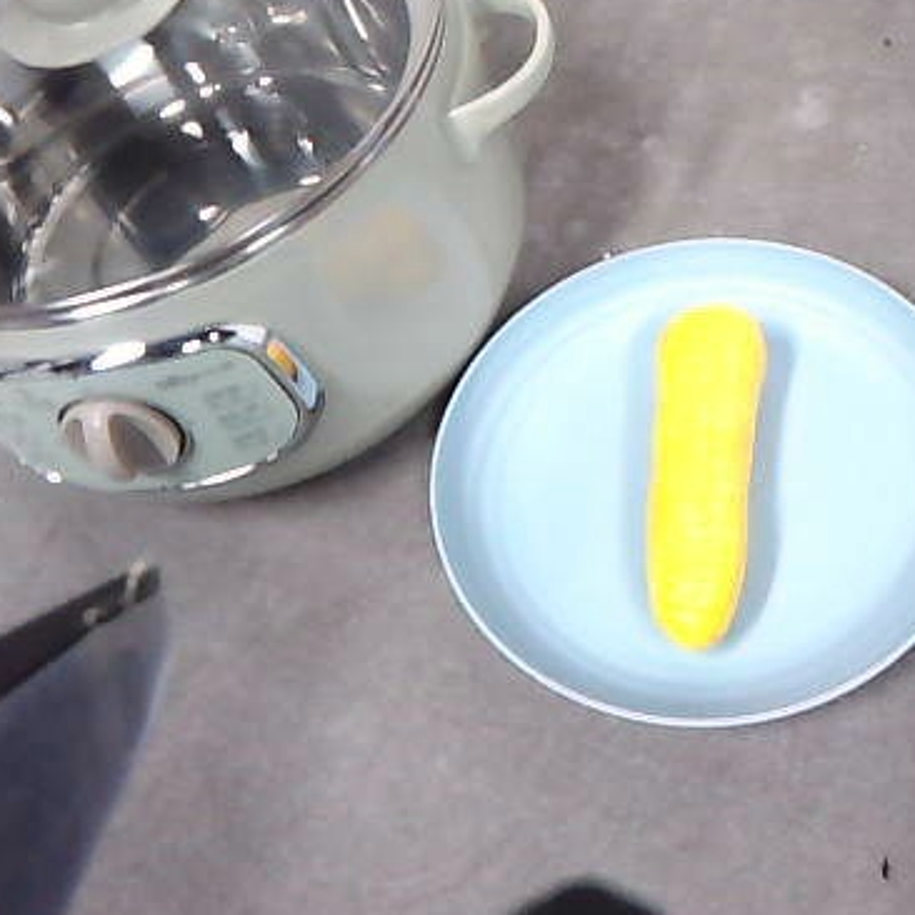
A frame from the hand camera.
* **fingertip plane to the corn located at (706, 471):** 23 centimeters.
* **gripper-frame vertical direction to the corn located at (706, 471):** Down.
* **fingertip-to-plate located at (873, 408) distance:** 31 centimeters.
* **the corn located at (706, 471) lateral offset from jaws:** Right by 5 centimeters.
